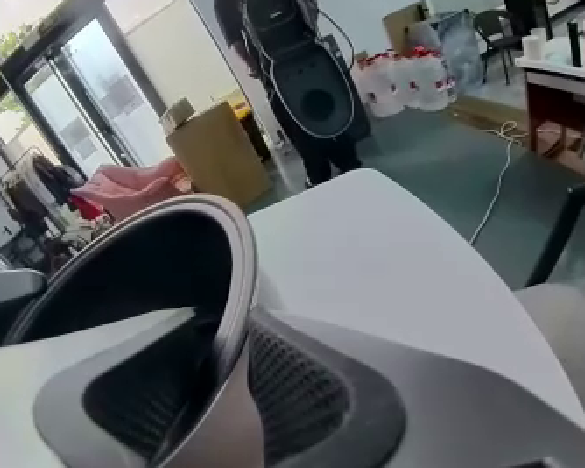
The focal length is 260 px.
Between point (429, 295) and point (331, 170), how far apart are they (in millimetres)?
1559

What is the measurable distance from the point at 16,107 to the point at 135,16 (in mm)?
2097

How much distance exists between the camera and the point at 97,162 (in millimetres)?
2722

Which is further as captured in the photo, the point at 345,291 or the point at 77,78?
the point at 77,78

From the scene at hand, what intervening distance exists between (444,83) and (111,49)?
3401mm

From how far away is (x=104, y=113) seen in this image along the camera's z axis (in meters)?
2.395

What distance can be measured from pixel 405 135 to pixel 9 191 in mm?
4346

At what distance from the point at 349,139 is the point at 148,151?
2.510 metres

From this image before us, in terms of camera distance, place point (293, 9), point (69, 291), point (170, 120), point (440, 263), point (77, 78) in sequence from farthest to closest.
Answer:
point (77, 78)
point (170, 120)
point (293, 9)
point (440, 263)
point (69, 291)

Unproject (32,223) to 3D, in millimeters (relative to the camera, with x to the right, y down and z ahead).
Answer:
(-3379, 23, 2439)

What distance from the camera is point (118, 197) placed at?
144.2 centimetres

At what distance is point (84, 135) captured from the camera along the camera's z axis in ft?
8.153

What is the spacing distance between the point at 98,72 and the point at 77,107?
1.771 feet

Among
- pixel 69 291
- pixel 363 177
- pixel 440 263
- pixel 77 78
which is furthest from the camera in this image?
pixel 77 78

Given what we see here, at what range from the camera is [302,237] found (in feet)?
1.207

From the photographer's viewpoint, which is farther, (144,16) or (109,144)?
(109,144)

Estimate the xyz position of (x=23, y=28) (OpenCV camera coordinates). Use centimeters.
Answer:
(-310.0, -238.0, 145.9)

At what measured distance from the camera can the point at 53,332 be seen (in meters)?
0.184

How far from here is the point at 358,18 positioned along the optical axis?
2.232m

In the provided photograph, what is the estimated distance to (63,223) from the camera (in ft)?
8.094

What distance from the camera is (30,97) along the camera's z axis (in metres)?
1.976

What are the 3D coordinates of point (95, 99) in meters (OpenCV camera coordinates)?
(-2.296, -1.567, 2.273)

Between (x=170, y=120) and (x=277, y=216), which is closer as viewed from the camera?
(x=277, y=216)
